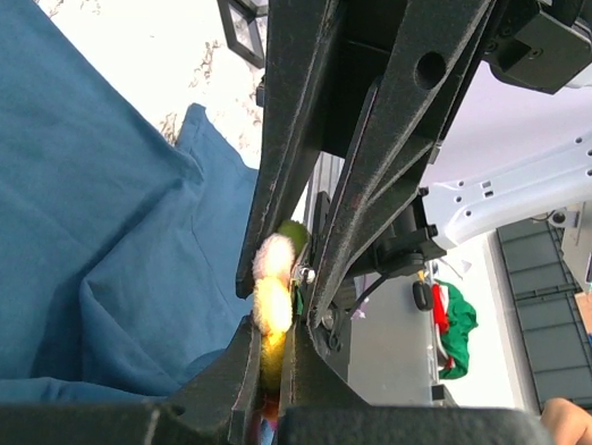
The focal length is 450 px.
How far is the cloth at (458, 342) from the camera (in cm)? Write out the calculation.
True size ≈ 24.7 cm
Endpoints: (458, 290), (458, 377)
Size in pixels = 377 - 290 = 87 px
Depth = focal length × true size / size in pixels = 450 × 24.7 / 87 = 127.8 cm
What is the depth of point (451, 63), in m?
0.116
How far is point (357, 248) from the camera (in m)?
0.157
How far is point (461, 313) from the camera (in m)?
1.213
